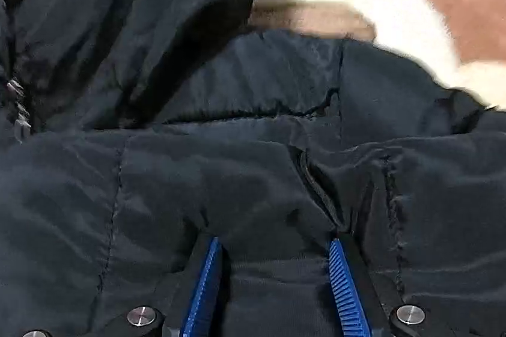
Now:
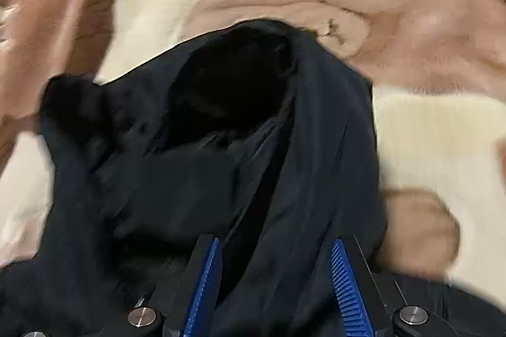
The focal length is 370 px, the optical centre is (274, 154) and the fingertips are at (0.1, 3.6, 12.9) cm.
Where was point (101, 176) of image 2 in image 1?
[16, 10]
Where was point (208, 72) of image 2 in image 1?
out of view
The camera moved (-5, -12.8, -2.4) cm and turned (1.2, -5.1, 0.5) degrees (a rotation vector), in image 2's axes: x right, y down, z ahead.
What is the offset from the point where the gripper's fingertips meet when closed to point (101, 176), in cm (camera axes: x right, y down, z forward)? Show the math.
In image 1: (16, 10)
Lens distortion: too large to triangulate
Depth by eye: about 26.6 cm
Right of the camera: about -13.5 cm
Down from the camera: about 1.7 cm
From the fingertips = (right, down, depth) - fingertips = (-13.5, 1.7, 26.6) - (0.1, 3.6, 12.9) = (-13.6, -1.9, 13.7) cm
Between the fingers? no
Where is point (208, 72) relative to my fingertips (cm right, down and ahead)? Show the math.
In image 1: out of view, so can't triangulate
Depth by eye: about 25.6 cm
Right of the camera: about -4.7 cm
Down from the camera: about -5.8 cm
From the fingertips = (right, down, depth) - fingertips = (-4.7, -5.8, 25.6) - (0.1, 3.6, 12.9) = (-4.8, -9.4, 12.7) cm
Between the fingers? no
